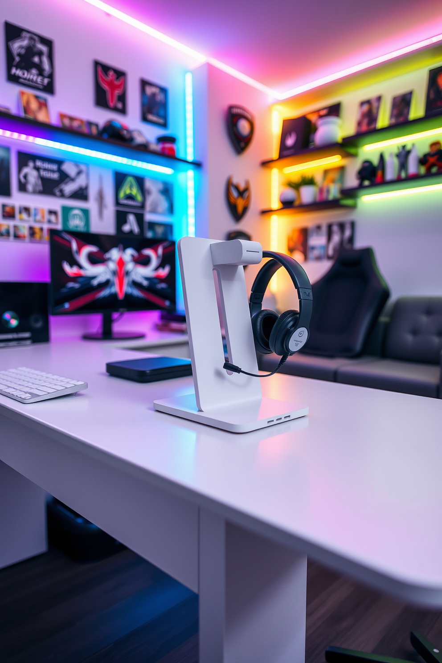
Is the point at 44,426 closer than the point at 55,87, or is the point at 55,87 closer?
the point at 44,426

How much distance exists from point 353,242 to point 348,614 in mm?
2490

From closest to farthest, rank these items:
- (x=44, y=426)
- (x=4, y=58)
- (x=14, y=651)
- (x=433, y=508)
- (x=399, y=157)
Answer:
(x=433, y=508)
(x=44, y=426)
(x=14, y=651)
(x=4, y=58)
(x=399, y=157)

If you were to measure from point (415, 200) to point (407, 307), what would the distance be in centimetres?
71

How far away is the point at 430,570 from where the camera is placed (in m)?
0.36

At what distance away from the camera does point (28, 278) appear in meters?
2.37

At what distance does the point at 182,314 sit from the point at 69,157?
3.50 feet

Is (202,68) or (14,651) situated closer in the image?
(14,651)

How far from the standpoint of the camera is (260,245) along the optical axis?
79 centimetres

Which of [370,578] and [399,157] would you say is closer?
[370,578]

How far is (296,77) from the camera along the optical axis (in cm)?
328

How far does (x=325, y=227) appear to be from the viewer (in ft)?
11.0

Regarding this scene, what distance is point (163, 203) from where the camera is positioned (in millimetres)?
3021

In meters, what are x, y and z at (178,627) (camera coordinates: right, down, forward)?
(-0.12, 0.85, 1.29)

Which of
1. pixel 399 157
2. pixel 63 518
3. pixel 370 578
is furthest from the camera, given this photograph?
pixel 399 157

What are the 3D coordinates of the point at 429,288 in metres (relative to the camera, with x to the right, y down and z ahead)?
(1.34, -0.27, 2.88)

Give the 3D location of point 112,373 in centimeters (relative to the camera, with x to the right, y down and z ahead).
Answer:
(-28, 11, 116)

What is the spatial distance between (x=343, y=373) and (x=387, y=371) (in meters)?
0.21

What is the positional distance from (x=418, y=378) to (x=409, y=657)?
3.88 feet

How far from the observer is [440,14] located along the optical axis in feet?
8.26

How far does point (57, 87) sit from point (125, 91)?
478 millimetres

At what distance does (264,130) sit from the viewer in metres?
3.48

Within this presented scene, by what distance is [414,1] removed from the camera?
7.84 ft
